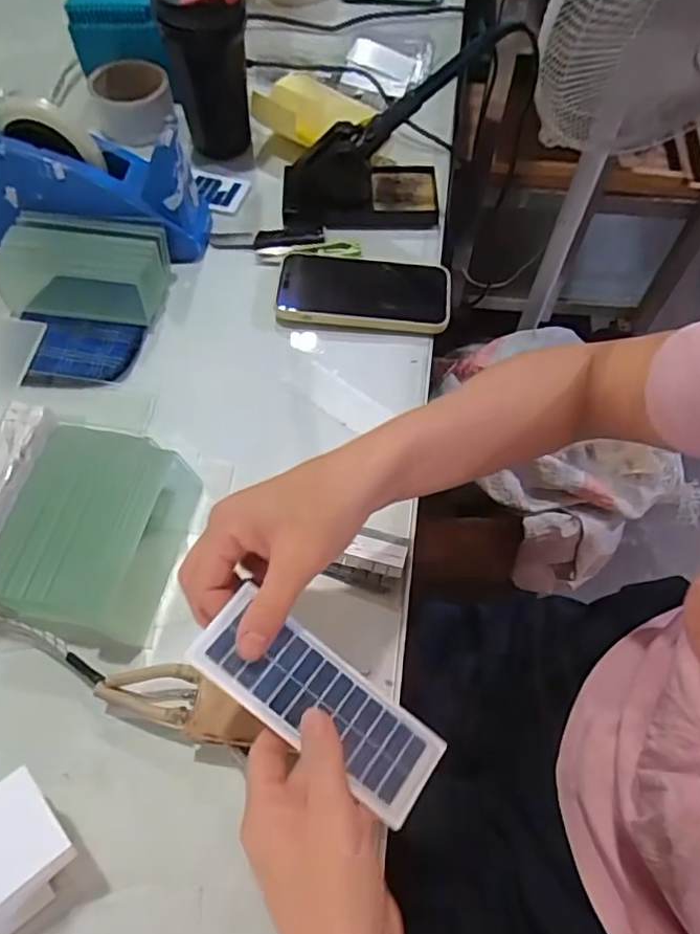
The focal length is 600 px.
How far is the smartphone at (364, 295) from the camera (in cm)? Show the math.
Opposite edges: (277, 288), (449, 300)
Actual span across the view ≈ 16.4 cm
Span in pixels = √((449 − 277)² + (300 − 288)²) = 172 px
Distance from the camera = focal length × actual span / span in pixels = 600 × 16.4 / 172 = 57.2 cm
